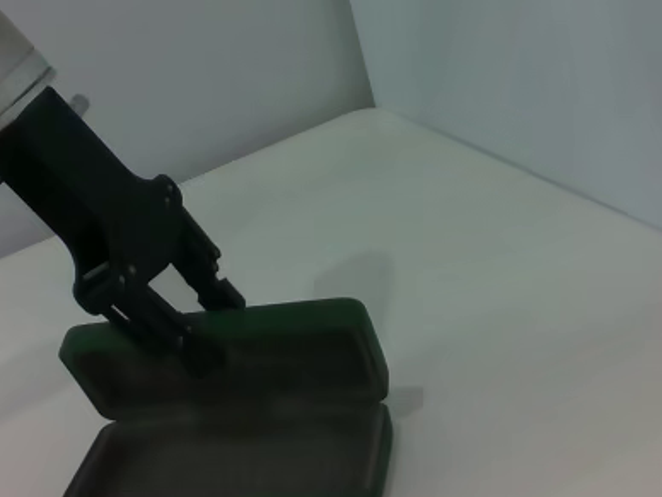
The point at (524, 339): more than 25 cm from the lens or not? yes
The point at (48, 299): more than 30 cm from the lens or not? yes
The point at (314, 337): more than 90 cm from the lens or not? no
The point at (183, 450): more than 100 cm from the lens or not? no
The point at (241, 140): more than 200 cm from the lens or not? no
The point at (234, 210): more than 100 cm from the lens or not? no
